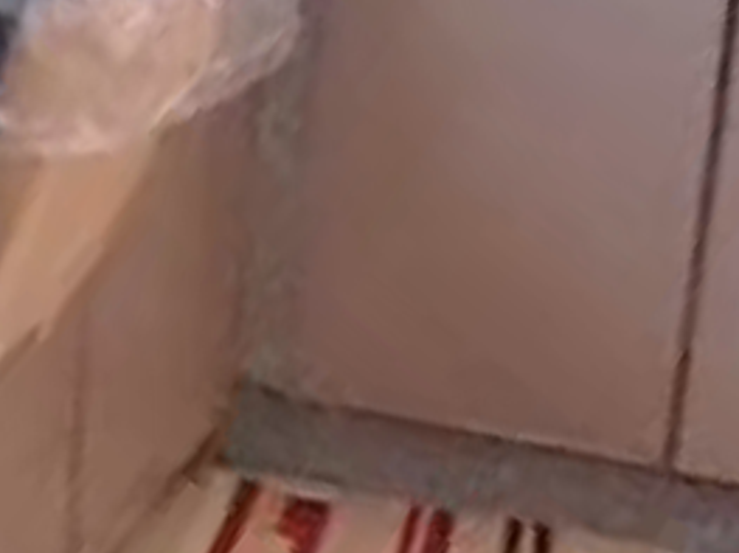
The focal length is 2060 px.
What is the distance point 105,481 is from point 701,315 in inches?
38.77

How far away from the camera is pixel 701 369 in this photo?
265.2cm

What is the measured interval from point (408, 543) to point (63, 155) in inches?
43.90

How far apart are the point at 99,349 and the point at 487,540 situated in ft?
2.192

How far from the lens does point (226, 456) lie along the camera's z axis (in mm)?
2398

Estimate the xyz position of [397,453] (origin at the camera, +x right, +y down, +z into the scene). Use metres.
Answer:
(0.031, 0.196, 2.303)

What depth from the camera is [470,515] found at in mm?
2300

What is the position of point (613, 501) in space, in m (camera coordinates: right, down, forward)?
(0.259, 0.238, 2.209)

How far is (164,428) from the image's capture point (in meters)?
1.892

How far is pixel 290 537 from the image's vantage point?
6.989ft

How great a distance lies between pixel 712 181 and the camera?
2.405 metres

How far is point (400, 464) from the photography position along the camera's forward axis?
2337 millimetres

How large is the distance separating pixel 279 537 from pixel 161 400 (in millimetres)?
307

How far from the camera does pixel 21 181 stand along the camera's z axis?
1.125m

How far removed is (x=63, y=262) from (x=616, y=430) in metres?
1.675

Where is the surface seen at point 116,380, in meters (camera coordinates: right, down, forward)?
(-0.215, 0.088, 1.754)

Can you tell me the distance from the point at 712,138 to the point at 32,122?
1362 mm

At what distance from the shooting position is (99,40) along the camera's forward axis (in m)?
1.090
